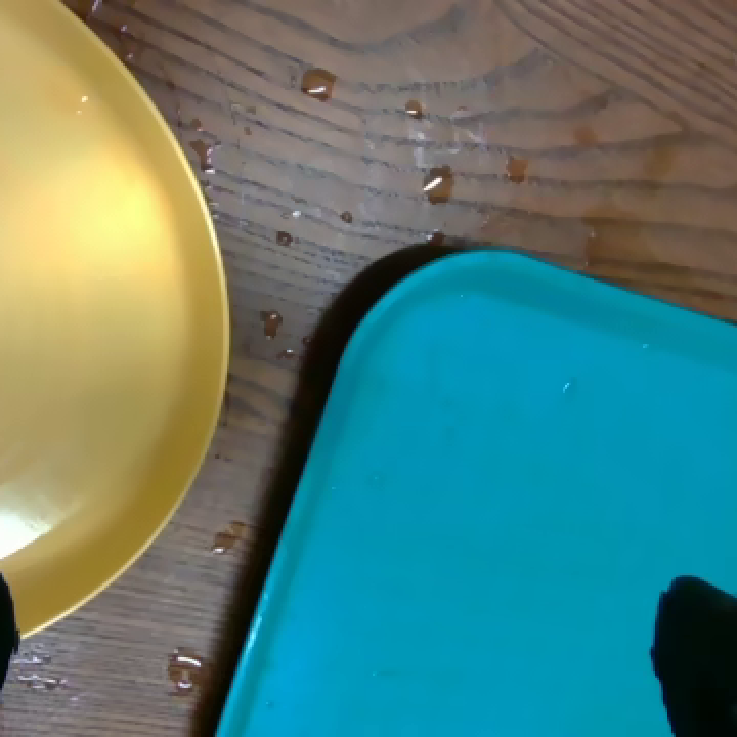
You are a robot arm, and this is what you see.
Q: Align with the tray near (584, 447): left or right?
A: Hmm, right.
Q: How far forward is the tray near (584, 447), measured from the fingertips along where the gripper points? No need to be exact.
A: Still 14 cm.
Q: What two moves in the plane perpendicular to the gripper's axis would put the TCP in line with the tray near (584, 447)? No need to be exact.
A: You'd move 9 cm right and 6 cm down.
